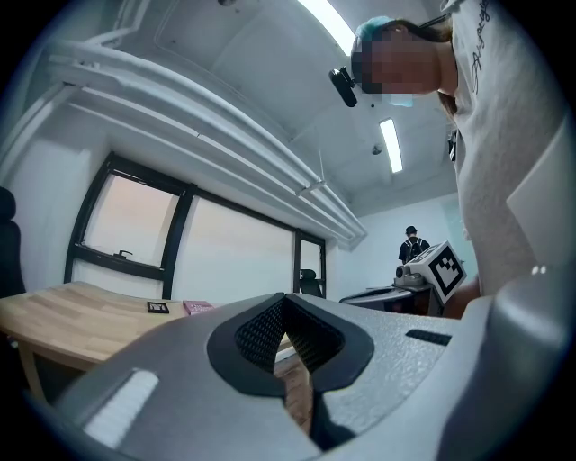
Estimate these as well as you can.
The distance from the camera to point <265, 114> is 5 ft.
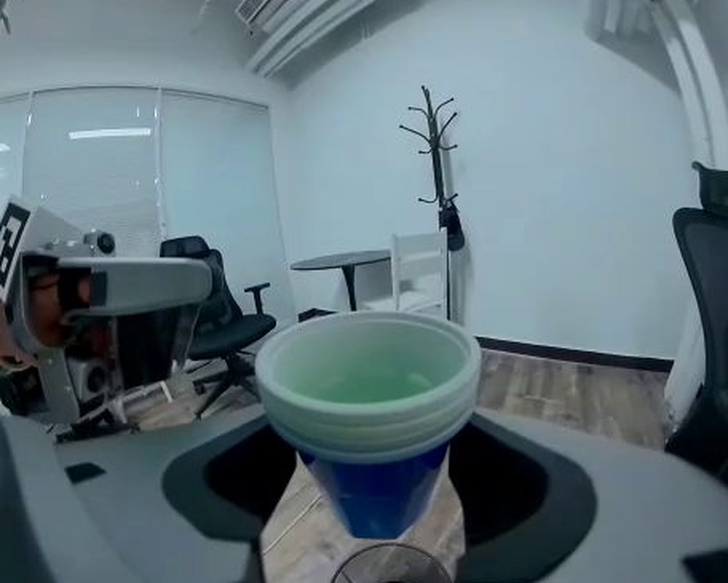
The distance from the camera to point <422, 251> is 4 ft.
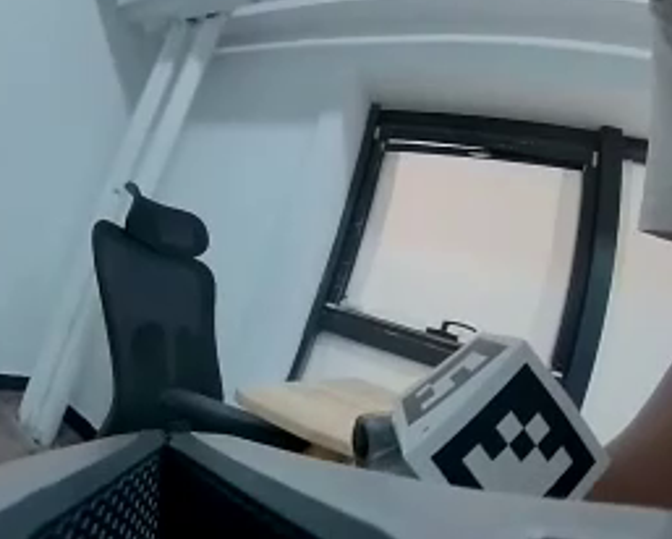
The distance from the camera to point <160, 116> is 5 ft.
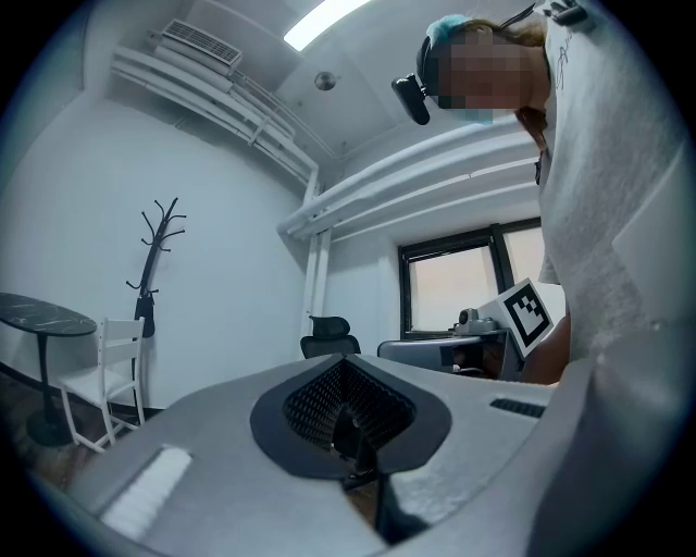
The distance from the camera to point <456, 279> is 4 ft.
